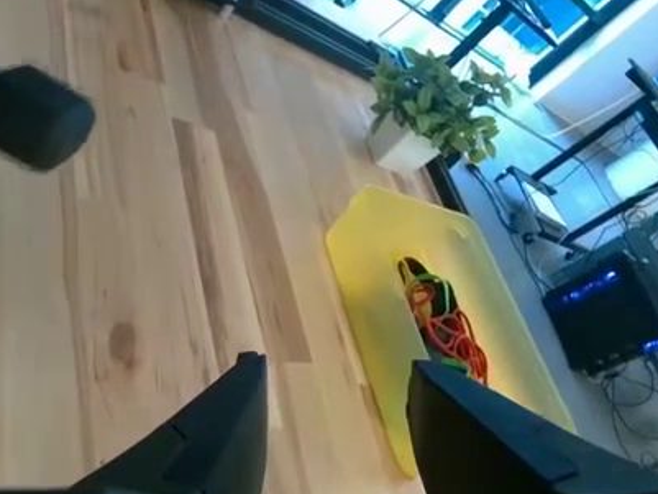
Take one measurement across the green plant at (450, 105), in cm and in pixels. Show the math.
Actual size ≈ 15.0 cm
Edge pixels: (373, 82), (494, 119)
Size in pixels = √((494 - 373)² + (119 - 82)²) = 127 px
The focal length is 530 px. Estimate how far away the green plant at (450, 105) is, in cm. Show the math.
Distance from the camera = focal length · actual size / size in pixels = 530 · 15.0 / 127 = 62.6 cm
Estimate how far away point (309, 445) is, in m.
0.372
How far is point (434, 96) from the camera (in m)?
0.575
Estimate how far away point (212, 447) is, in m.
0.067
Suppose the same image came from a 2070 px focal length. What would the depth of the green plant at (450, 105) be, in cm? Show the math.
Distance from the camera = focal length · actual size / size in pixels = 2070 · 15.0 / 127 = 244.5 cm
